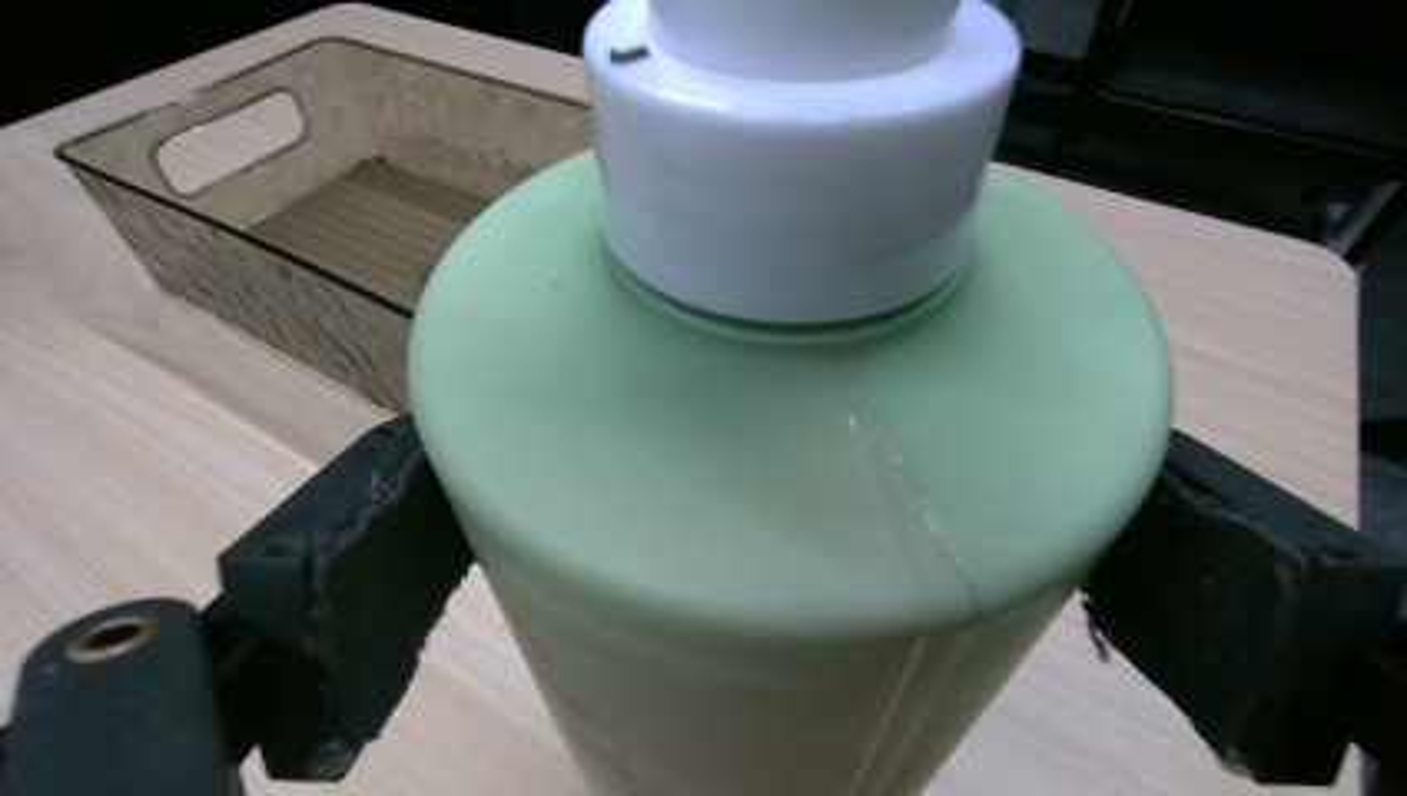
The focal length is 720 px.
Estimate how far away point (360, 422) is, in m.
0.307
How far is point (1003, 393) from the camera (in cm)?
6.4
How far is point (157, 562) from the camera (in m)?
0.263
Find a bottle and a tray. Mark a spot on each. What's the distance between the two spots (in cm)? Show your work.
Bottle: pixel (794, 383), depth: about 6.2 cm
Tray: pixel (290, 190), depth: about 42.2 cm
Gap across the image: about 27.8 cm
Depth gap = 42.2 - 6.2 = 36.0 cm
Total distance = sqrt(gap across the image^2 + depth gap^2) = sqrt(27.8^2 + 36.0^2) = 45.5 cm
